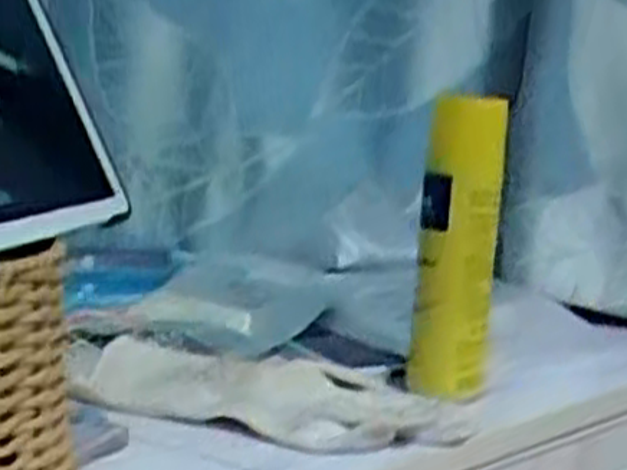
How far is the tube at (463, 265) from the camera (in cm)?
58.6
